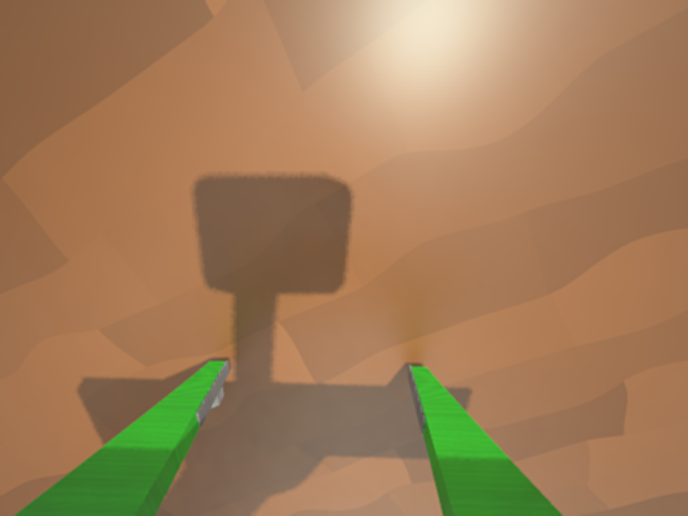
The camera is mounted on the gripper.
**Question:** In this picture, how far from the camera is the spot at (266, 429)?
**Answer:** 5.0 in.

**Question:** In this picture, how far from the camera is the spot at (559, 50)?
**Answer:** 2.7 in.

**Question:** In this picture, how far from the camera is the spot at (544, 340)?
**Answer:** 4.1 in.

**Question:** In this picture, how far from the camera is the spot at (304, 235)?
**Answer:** 3.5 in.

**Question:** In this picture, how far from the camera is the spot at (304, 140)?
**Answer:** 3.1 in.

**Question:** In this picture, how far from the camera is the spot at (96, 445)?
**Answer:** 5.3 in.

